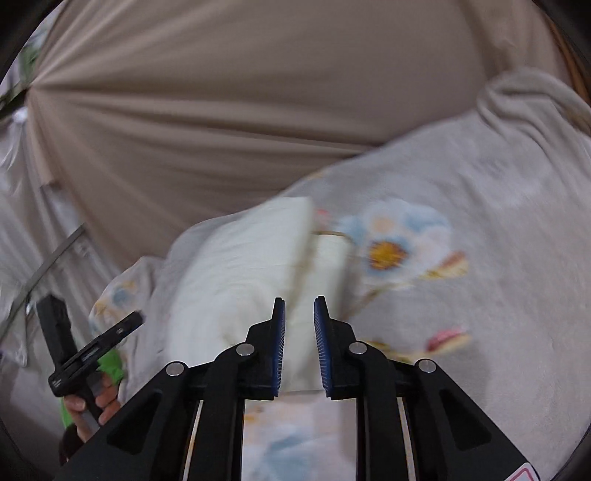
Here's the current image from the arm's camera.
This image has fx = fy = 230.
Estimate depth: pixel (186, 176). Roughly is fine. 42 centimetres.
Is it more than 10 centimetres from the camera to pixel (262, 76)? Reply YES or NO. YES.
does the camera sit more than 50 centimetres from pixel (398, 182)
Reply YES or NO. NO.
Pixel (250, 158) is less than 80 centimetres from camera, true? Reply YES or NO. YES.
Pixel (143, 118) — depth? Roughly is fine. 31 centimetres.
